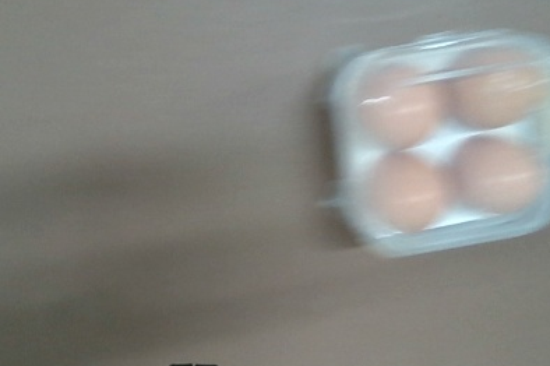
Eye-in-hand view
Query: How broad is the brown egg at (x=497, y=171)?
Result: About 4.6 cm, judging by the image.
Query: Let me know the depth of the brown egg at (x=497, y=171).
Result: Depth: 27.1 cm.
